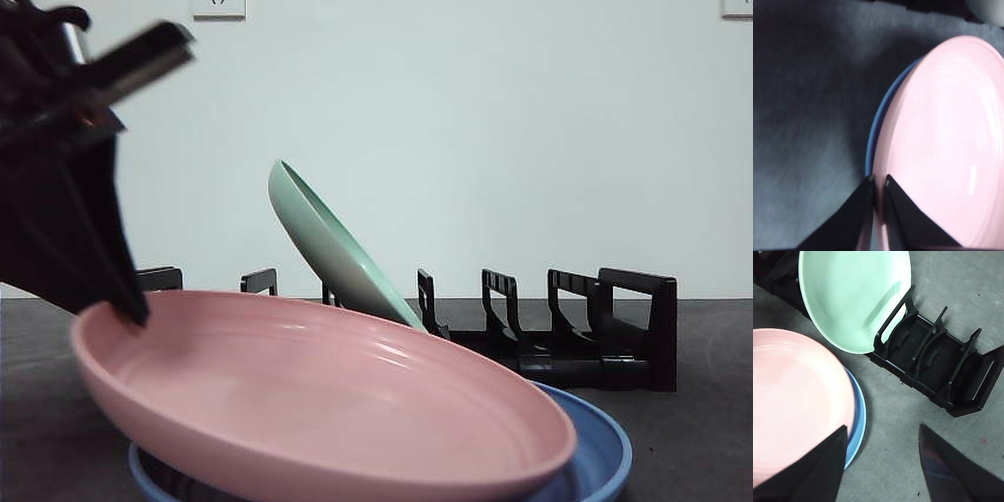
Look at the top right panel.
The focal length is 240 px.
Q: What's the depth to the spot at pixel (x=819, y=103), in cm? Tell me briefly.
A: Depth: 18.0 cm.
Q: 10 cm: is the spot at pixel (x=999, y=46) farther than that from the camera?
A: Yep.
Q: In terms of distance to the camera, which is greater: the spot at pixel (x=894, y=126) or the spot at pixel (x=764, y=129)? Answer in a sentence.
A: The spot at pixel (x=764, y=129) is further away.
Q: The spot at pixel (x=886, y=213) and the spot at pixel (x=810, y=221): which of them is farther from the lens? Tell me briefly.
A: the spot at pixel (x=810, y=221)
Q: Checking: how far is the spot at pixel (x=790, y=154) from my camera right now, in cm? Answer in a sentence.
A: It's about 17.0 cm away.
